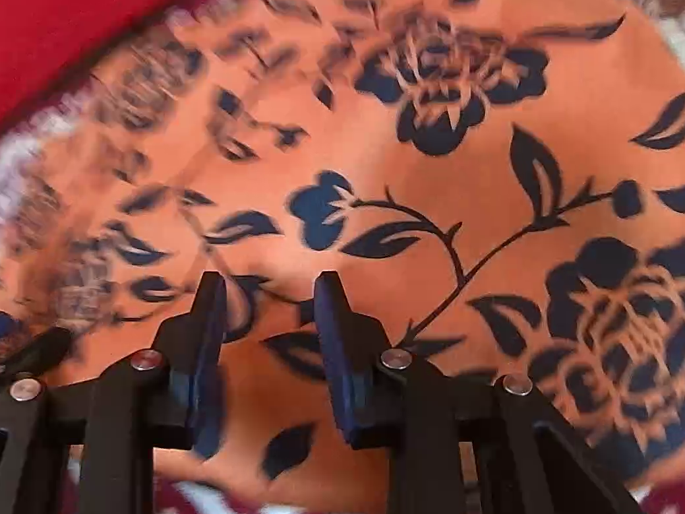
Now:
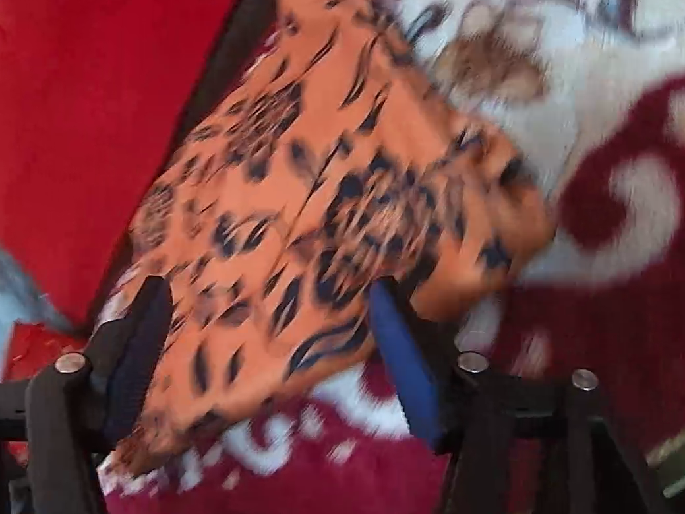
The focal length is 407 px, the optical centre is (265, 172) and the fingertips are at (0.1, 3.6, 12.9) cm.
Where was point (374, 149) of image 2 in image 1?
[679, 237]
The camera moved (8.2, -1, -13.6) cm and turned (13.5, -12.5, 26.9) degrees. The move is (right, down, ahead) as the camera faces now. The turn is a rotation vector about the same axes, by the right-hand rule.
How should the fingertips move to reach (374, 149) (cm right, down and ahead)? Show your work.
In image 1: (679, 237)
Lens distortion: too large to triangulate
Depth ≈ 16.6 cm
Right of the camera ≈ 4.6 cm
Down from the camera ≈ -1.0 cm
From the fingertips = (right, down, depth) − fingertips = (4.6, -1.0, 16.6) − (0.1, 3.6, 12.9) = (4.5, -4.6, 3.7) cm
Between the fingers? no
